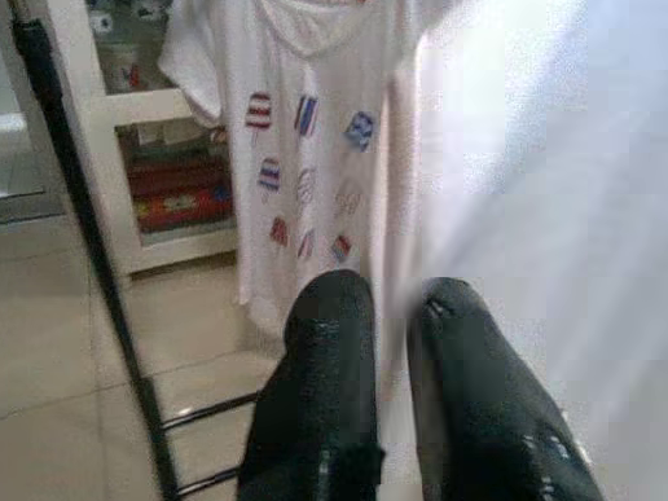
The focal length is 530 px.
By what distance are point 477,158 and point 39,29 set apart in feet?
1.717

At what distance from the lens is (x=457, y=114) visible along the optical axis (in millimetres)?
98

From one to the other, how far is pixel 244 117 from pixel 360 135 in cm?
16.0

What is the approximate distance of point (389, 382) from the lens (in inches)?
3.56

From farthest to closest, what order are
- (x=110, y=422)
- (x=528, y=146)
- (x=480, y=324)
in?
1. (x=110, y=422)
2. (x=528, y=146)
3. (x=480, y=324)

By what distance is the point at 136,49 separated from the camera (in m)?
1.024

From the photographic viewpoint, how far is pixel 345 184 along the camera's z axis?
698mm

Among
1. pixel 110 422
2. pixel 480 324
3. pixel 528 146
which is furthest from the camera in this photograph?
pixel 110 422

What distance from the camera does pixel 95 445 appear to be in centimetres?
93.9

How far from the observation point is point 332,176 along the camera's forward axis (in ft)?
2.294

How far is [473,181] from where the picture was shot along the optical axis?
98mm

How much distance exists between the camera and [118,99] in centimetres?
101.8

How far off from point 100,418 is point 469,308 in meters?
1.054

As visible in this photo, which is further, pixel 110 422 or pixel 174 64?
pixel 110 422

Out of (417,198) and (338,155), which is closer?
(417,198)

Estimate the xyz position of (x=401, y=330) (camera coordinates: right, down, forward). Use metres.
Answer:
(0.012, 0.014, 0.089)

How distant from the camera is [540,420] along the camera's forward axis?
6.4cm

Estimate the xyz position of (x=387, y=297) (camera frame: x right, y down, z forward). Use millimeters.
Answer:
(9, 8, 89)

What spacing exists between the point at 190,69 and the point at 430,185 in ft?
2.188

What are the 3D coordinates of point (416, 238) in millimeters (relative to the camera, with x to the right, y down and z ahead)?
(14, -2, 91)

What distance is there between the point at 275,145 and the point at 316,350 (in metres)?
0.660

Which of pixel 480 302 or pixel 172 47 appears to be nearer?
pixel 480 302
